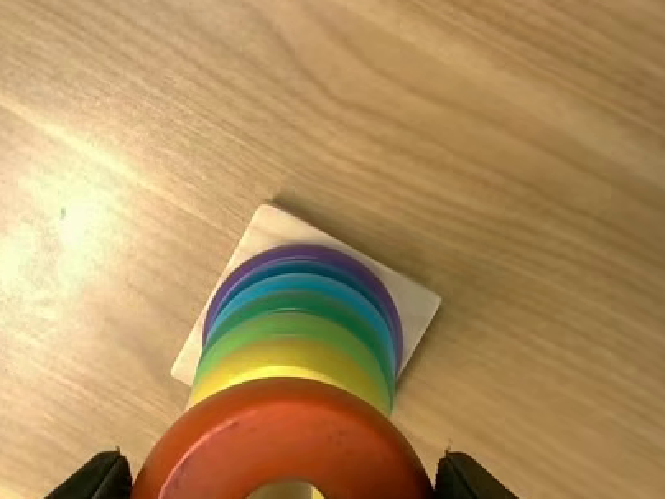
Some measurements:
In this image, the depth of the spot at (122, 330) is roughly 28 cm.
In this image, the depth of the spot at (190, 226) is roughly 28 cm.
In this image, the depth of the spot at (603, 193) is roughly 28 cm.
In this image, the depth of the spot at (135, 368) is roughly 28 cm.
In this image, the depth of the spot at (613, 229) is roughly 28 cm.
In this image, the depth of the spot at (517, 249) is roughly 28 cm.
